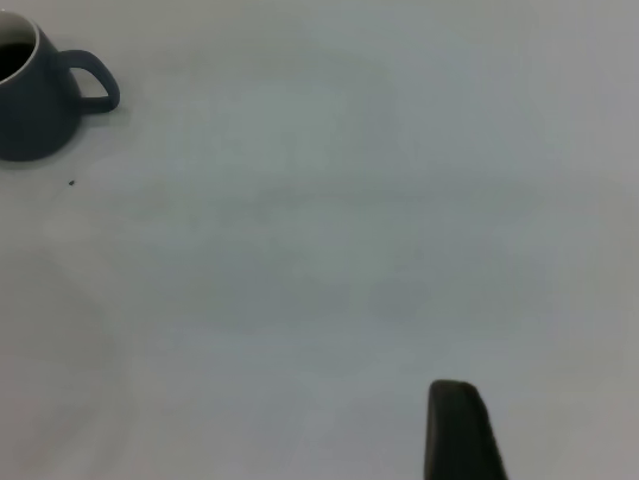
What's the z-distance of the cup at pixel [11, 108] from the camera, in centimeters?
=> 46cm, roughly.
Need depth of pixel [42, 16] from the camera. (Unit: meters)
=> Approximately 0.58m.
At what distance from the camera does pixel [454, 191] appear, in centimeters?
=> About 50cm from the camera.
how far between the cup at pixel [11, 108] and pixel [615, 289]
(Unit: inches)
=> Around 16in.
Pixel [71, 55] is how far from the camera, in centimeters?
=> It's about 49cm away.
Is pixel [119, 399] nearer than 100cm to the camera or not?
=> yes
